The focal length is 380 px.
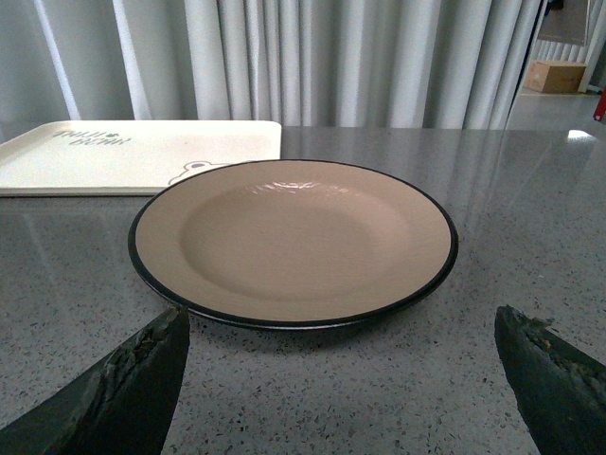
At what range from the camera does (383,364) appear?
8.61 inches

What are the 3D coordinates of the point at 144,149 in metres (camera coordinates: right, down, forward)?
(-0.229, -0.119, 0.542)

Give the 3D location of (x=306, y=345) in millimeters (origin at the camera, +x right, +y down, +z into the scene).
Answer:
(2, 69, 230)

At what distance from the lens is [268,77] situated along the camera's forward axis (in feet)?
2.08

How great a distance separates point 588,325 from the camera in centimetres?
25.0

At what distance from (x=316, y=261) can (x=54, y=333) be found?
0.18 m

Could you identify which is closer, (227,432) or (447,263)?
(227,432)

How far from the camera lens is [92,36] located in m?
0.62

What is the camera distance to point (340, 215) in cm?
33.1

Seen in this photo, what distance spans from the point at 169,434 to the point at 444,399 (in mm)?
141

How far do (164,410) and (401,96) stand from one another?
0.67m

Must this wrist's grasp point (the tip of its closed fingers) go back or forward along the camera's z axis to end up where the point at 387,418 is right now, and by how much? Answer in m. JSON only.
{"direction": "forward", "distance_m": 0.089}

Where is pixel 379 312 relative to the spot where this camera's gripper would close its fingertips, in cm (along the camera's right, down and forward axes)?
(3.1, 1.9, 9.3)

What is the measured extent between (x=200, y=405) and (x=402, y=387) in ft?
0.36

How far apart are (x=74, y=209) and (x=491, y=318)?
39.2 centimetres

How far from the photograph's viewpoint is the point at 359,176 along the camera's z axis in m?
0.34

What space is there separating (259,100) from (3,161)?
0.38 metres

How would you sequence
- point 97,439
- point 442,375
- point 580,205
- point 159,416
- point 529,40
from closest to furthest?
point 97,439 → point 159,416 → point 442,375 → point 580,205 → point 529,40

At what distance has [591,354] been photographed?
0.23m

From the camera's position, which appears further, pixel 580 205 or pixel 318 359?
pixel 580 205

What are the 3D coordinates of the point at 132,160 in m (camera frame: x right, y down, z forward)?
(-0.229, -0.095, 0.502)

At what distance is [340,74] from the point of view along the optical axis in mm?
643

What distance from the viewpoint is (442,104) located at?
2.201 feet

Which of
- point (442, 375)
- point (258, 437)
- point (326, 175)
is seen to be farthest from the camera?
point (326, 175)

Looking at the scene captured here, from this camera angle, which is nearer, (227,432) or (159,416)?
(159,416)

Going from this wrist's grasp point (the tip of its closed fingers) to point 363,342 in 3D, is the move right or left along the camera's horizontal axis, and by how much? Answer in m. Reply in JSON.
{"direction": "right", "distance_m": 0.029}

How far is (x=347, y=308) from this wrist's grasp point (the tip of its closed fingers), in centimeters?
10.5
